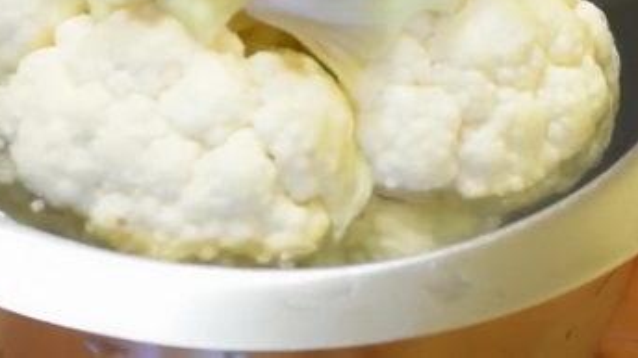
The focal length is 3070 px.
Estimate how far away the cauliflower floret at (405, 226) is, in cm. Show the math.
Opposite edges: (316, 254), (493, 228)
Physical size ~ 5.1 cm
Size in the image = sqrt((493 - 316)**2 + (254 - 228)**2) = 179 px
Distance = focal length * physical size / size in the image = 3070 * 5.1 / 179 = 87.5 cm
